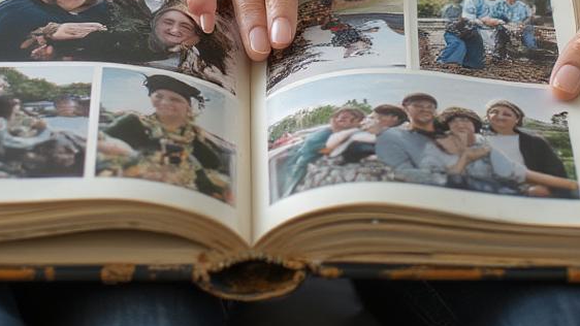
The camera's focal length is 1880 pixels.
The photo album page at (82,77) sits 107.3 cm from the camera.
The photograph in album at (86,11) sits 112.0 cm from the camera.
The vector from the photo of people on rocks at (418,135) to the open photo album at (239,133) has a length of 10.2 cm.
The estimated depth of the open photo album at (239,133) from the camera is 107.2 cm.
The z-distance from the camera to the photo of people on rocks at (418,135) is 105.3 cm.
